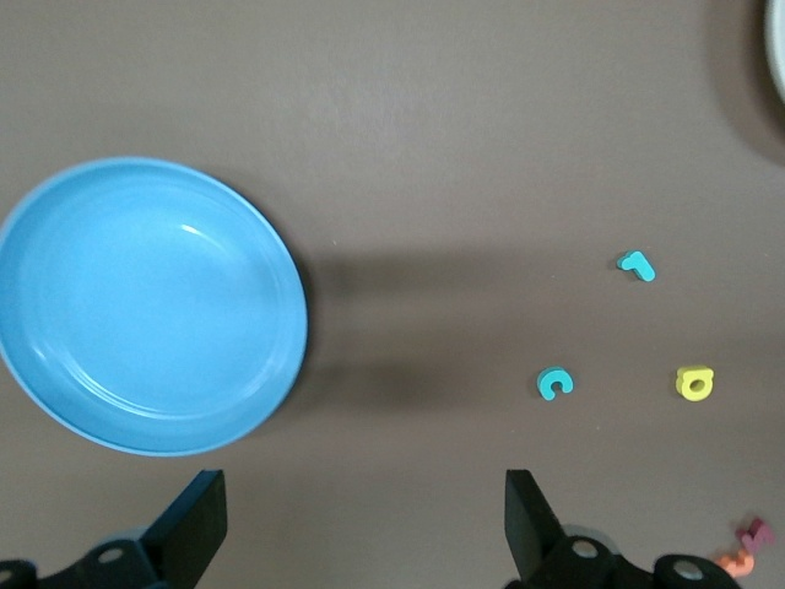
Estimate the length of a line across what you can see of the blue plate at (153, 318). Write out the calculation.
Real size ≈ 19.6 cm
Edge pixels: (153, 160), (153, 454)
Size in pixels = 454 - 160 = 294 px
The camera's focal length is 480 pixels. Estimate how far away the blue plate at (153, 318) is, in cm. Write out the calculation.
Depth = focal length × real size / size in pixels = 480 × 19.6 / 294 = 32.0 cm
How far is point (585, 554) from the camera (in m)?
0.102
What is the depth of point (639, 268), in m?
0.333
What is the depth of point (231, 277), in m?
0.318
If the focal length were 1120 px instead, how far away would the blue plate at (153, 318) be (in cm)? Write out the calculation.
Depth = focal length × real size / size in pixels = 1120 × 19.6 / 294 = 74.7 cm
